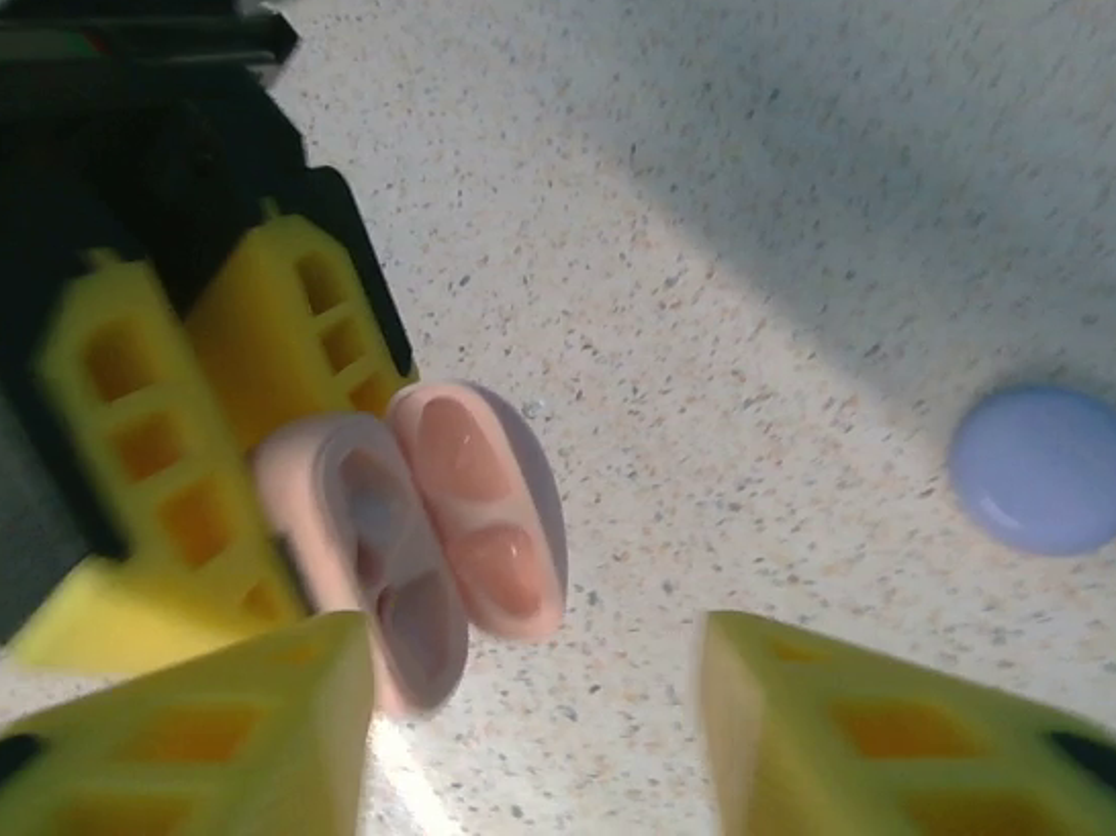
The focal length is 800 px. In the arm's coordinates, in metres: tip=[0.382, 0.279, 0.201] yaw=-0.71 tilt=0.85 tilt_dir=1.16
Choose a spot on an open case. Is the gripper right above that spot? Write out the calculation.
Open case: at (420, 540)
Going straight down, the gripper lands at: (717, 639)
Error right in the image ≈ -0.025 m
Error up in the image ≈ 0.015 m
Image right, in the arm's axes = (cos(yaw), sin(yaw)) = (cos(-0.71), sin(-0.71)) = (0.758, -0.652)
Image up, in the arm's axes = (-sin(yaw), cos(yaw)) = (0.652, 0.758)
Move = error right × image right + error up × image up = -0.025 × (0.758, -0.652) + 0.015 × (0.652, 0.758) = (-0.009, 0.028) m
Target = tip + move = (0.382, 0.279) + (-0.009, 0.028) = (0.373, 0.307) m
Distance to move = √((-0.009)² + 0.028²) = 0.029 m
Lined up (within 0.02 m)? 0.029 ≥ 0.02, so no
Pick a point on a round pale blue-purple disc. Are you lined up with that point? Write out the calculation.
Round pale blue-purple disc: at (1049, 469)
Going straight down, the gripper lands at: (717, 639)
Error right in the image ≈ 0.098 m
Error up in the image ≈ 0.044 m
Image right, in the arm's axes = (cos(yaw), sin(yaw)) = (cos(-0.71), sin(-0.71)) = (0.758, -0.652)
Image up, in the arm's axes = (-sin(yaw), cos(yaw)) = (0.652, 0.758)
Move = error right × image right + error up × image up = 0.098 × (0.758, -0.652) + 0.044 × (0.652, 0.758) = (0.103, -0.031) m
Target = tip + move = (0.382, 0.279) + (0.103, -0.031) = (0.485, 0.248) m
Distance to move = √(0.103² + (-0.031)²) = 0.108 m
Lined up (within 0.02 m)? 0.108 ≥ 0.02, so no
